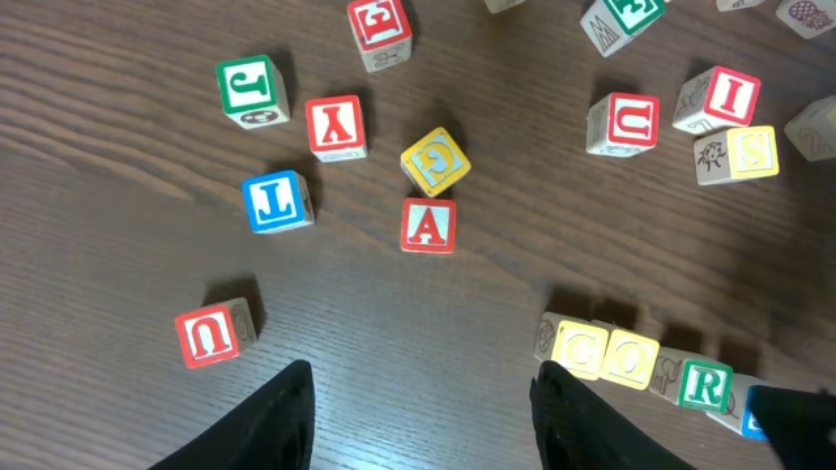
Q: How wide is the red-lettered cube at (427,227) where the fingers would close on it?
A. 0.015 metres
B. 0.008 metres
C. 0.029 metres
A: C
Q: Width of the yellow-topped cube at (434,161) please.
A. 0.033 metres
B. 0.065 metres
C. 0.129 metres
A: A
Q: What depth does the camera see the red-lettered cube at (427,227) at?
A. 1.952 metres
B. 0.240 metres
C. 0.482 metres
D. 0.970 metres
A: B
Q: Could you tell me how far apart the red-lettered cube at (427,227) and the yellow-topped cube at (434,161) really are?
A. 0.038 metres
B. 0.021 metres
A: A
